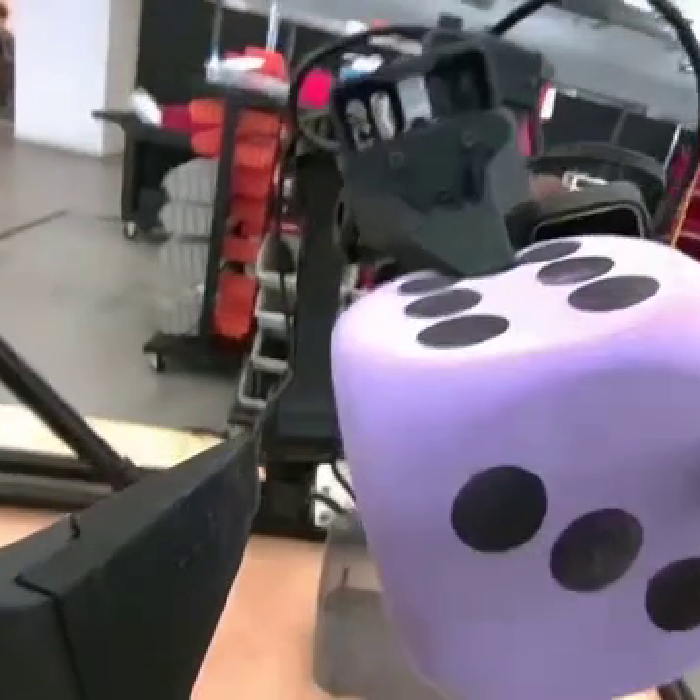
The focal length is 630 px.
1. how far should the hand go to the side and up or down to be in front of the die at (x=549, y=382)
0.4 inches to the right, then 0.6 inches up.
